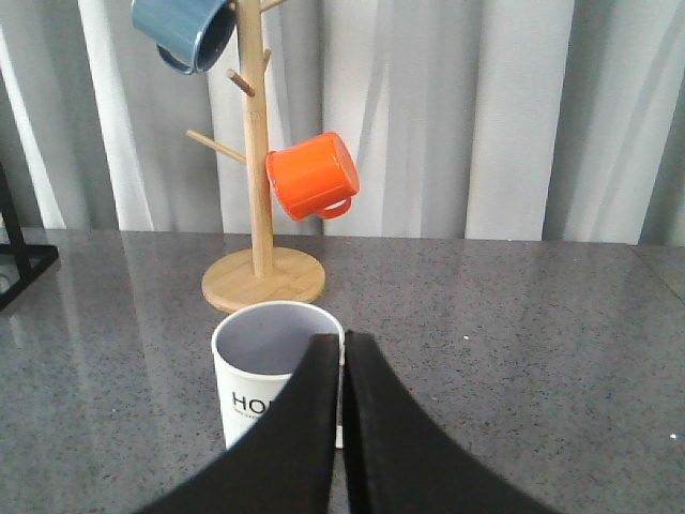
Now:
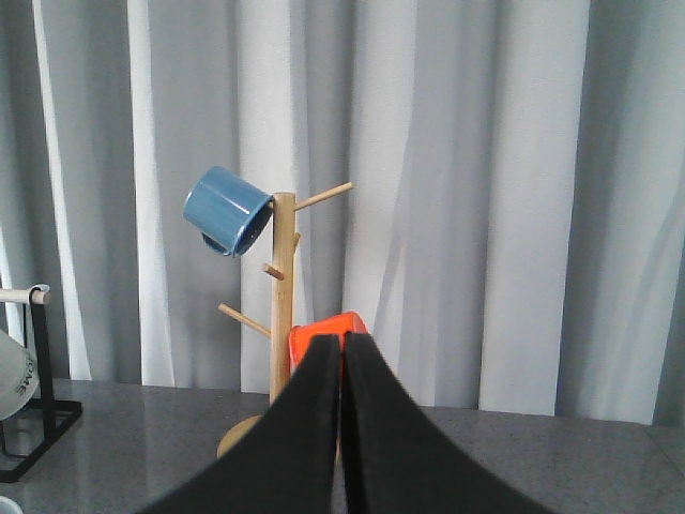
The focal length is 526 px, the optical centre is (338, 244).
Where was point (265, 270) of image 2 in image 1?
[231, 77]
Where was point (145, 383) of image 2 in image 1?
[122, 229]
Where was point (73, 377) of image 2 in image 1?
[46, 227]
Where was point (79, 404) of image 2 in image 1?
[54, 248]
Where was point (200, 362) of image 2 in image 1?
[178, 206]
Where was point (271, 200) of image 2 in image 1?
[232, 1]
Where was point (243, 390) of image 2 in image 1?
[225, 231]
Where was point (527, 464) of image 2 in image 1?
[512, 282]
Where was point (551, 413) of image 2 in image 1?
[538, 238]
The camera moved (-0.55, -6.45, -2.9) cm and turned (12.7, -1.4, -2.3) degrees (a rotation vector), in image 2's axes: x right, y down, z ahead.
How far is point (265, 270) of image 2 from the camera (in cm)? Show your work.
In image 1: (231, 77)
Lens distortion: small
Without the rotation = (231, 77) rotated by (-12.7, 1.4, 2.3) degrees = (253, 196)
Disparity in y = 196 − 270 = -74 px
Pixels from centre = 196 − 244 = -48 px
Depth = (focal length × move down − pixels from centre × move ahead) / disparity = (526 × (-6.45) − (-48) × (-2.9)) / (-74) = (-3392.7 − 139.2) / (-74) = -3531.9 / (-74) = 47.7 cm
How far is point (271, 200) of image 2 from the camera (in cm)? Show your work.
In image 1: (232, 1)
Lens distortion: small
Without the rotation = (232, 1) rotated by (-12.7, 1.4, 2.3) degrees = (259, 129)
Disparity in y = 129 − 200 = -71 px
Pixels from centre = 129 − 244 = -115 px
Depth = (focal length × move down − pixels from centre × move ahead) / disparity = (526 × (-6.45) − (-115) × (-2.9)) / (-71) = (-3392.7 − 333.5) / (-71) = -3726.2 / (-71) = 52.5 cm
